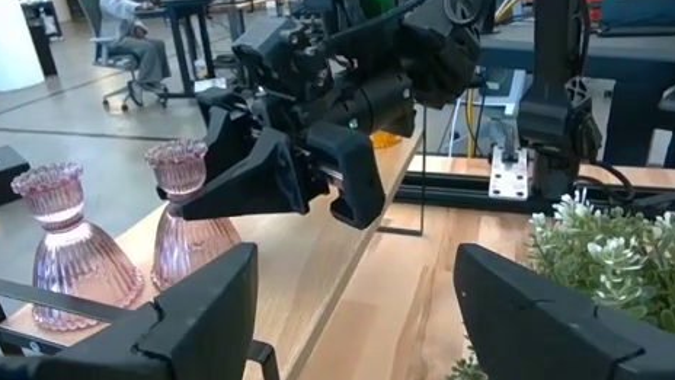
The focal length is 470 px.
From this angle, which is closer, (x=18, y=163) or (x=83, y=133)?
(x=18, y=163)

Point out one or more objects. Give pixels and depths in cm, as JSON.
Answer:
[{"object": "raised shelf", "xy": [326, 264], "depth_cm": 32.8}]

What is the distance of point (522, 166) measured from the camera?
0.71 m

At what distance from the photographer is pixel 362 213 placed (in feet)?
0.93

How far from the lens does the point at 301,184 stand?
11.64 inches

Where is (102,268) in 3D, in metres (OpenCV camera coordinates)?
(-0.149, 0.050, 0.291)

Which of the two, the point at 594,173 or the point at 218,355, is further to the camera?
the point at 594,173

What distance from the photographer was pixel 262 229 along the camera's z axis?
0.38 m

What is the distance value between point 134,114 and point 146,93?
1.435 feet

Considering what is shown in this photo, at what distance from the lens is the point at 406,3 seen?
339mm

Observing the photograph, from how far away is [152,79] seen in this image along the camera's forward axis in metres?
4.20

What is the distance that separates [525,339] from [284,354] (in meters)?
0.20

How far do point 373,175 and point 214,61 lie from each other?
176.22 inches

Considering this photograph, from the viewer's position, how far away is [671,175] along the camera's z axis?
0.72 meters

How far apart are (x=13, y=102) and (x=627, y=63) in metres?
5.56

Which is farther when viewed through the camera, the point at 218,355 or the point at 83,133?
the point at 83,133

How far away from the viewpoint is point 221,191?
0.949 ft

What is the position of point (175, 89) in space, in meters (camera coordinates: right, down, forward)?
(-1.574, -0.971, 4.467)
